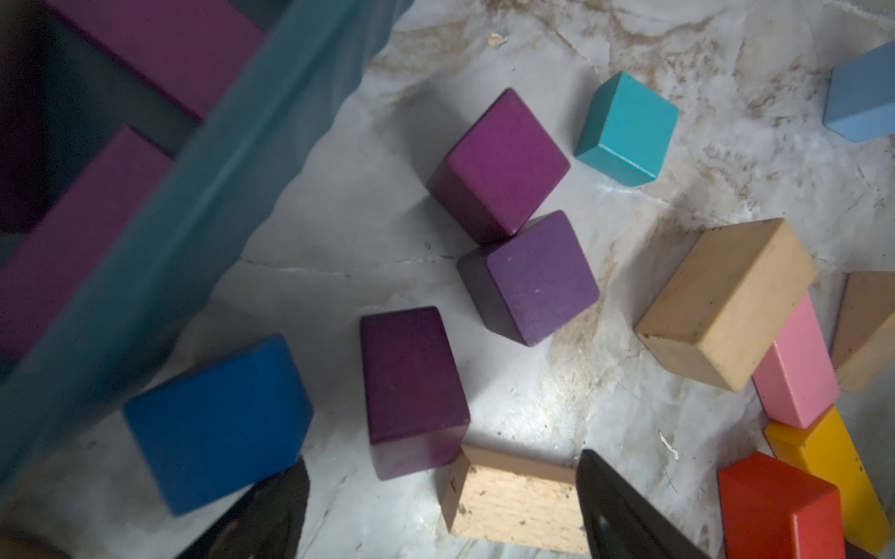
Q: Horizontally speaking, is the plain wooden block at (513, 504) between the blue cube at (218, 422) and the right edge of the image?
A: yes
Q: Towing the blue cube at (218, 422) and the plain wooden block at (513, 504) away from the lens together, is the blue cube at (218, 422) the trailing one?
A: yes
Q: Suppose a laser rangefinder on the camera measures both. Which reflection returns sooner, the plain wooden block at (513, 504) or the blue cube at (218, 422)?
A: the blue cube
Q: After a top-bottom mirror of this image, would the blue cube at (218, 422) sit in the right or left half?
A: left
